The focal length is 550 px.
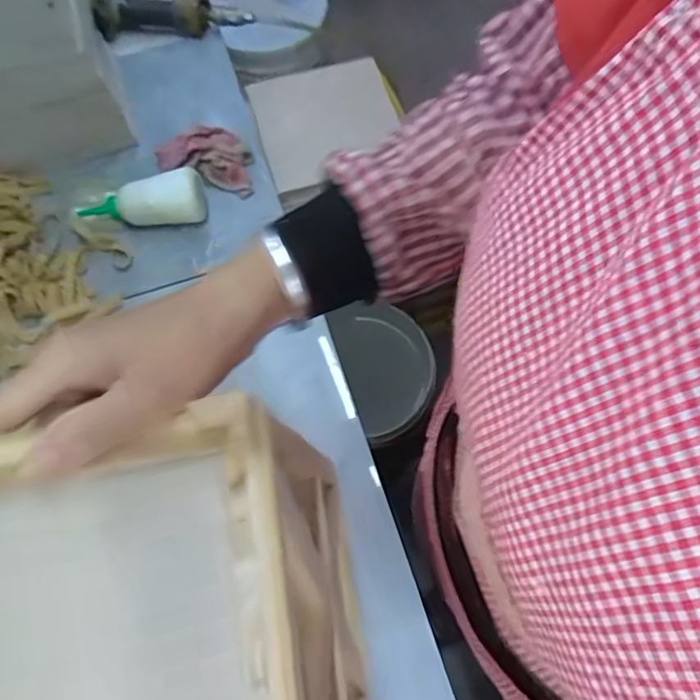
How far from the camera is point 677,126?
14.2cm

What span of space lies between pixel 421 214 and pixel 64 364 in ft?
0.605

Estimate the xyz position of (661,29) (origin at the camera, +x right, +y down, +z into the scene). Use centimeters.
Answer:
(8.2, -8.5, 14.5)

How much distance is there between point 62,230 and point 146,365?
0.579 m

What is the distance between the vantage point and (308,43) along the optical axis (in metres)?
1.282

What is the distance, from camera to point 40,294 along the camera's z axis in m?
0.663

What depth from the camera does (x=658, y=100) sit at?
146 millimetres

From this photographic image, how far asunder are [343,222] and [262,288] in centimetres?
6.0

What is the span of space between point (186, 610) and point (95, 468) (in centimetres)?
7.5

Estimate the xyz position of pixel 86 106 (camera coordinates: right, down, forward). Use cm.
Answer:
(-33.1, -30.5, 69.2)

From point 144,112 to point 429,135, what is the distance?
1.941ft

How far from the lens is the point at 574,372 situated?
0.501 feet

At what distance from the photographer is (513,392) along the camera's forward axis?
0.180 meters

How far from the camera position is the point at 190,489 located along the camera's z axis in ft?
0.837

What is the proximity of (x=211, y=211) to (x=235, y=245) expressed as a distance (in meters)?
0.052

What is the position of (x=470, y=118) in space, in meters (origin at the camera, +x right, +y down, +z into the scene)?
(0.062, -0.119, 0.283)

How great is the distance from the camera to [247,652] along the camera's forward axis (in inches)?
8.82

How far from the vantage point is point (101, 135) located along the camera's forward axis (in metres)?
0.736

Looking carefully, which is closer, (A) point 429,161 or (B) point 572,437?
(B) point 572,437

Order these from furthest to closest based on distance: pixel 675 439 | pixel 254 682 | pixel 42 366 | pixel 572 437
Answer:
pixel 42 366 → pixel 254 682 → pixel 572 437 → pixel 675 439

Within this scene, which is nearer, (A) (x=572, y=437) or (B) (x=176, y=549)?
(A) (x=572, y=437)

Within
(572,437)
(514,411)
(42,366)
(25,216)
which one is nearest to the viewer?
(572,437)

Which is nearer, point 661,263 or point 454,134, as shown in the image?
point 661,263
